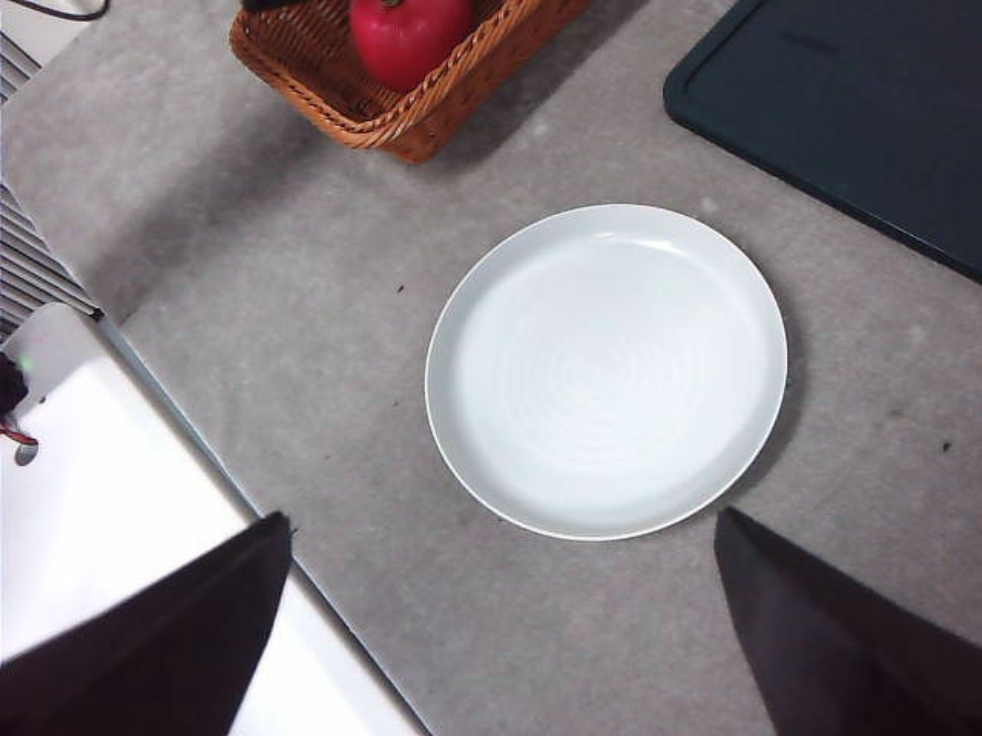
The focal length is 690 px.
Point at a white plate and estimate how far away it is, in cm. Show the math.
Pixel: (606, 370)
Edges: (425, 373), (787, 373)
Size in pixels = 787 - 425 = 362 px
Physical size ≈ 18.5 cm
Distance = focal length × physical size / size in pixels = 690 × 18.5 / 362 = 35.3 cm
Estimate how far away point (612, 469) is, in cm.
34.5
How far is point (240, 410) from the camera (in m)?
0.434
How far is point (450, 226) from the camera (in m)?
0.441
